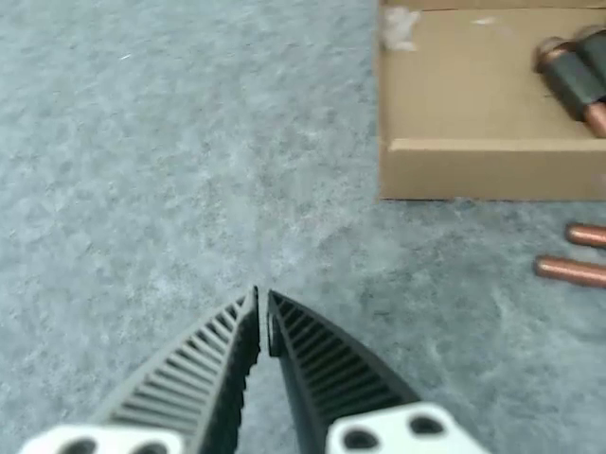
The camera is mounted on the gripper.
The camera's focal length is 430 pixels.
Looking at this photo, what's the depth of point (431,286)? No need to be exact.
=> ~7 in
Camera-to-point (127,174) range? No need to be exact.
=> ~9 in
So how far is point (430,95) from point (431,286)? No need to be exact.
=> ~4 in
